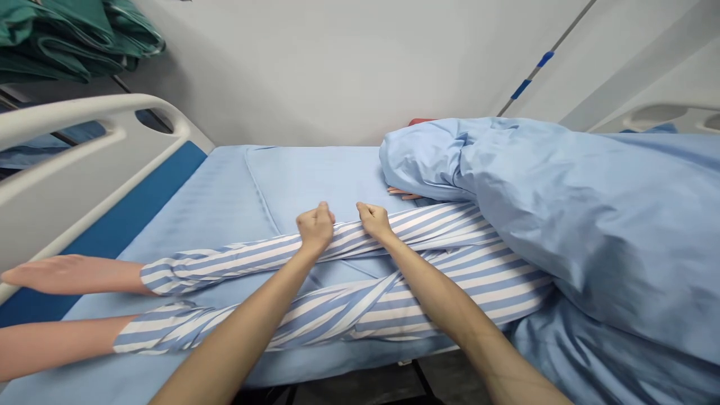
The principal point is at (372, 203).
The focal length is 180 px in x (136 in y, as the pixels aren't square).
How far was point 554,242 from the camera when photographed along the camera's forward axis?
0.849ft

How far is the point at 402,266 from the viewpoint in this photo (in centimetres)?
31.4

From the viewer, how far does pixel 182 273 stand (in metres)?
0.333

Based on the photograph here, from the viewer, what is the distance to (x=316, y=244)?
0.914 ft

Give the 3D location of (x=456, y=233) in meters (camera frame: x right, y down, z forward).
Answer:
(0.199, 0.095, 0.417)

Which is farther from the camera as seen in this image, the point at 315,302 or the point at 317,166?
the point at 317,166

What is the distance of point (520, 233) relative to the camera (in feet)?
0.970

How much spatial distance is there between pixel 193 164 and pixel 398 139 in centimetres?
72.1

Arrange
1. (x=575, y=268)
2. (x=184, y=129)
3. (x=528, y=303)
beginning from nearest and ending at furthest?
1. (x=575, y=268)
2. (x=528, y=303)
3. (x=184, y=129)

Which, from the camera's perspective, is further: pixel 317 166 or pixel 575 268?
pixel 317 166

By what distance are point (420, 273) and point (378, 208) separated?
17.0cm

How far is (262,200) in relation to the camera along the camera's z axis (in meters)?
0.544

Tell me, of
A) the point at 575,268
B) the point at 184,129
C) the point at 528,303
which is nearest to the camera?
the point at 575,268

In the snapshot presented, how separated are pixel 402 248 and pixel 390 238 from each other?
34mm

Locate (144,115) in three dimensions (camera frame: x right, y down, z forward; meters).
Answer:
(-1.148, -0.576, 0.876)

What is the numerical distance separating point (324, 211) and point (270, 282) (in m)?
0.147

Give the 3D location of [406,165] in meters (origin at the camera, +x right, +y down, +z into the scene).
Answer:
(0.094, -0.139, 0.491)

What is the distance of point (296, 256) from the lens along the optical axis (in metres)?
0.263

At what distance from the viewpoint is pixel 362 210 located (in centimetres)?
35.7

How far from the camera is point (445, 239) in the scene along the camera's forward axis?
40.5 cm

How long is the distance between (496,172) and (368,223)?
0.869 feet

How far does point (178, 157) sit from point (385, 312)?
824 millimetres

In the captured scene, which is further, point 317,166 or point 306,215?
point 317,166
